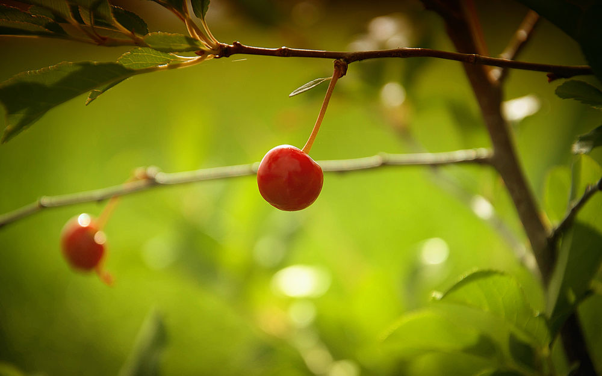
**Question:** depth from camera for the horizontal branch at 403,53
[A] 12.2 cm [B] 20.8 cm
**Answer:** A

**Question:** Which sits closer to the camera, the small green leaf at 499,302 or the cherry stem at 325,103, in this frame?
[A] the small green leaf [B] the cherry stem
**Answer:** B

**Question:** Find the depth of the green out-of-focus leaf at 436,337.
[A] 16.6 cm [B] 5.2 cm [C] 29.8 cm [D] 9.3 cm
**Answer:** A

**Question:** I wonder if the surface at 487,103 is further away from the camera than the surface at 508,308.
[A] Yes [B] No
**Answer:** A

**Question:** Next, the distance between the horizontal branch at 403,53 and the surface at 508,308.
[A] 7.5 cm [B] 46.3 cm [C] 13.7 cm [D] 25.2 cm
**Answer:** A

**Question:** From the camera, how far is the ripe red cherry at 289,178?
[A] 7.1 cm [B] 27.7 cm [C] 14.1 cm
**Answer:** C

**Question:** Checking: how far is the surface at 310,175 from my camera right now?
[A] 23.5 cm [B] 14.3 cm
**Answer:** B

